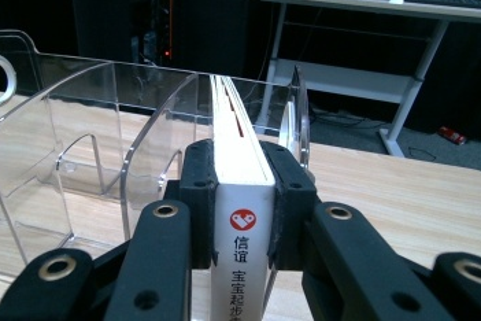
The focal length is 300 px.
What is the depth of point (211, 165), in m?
0.087
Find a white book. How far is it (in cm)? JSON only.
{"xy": [245, 187], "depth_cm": 7.7}
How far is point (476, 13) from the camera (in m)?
1.016
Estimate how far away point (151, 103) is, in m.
0.273
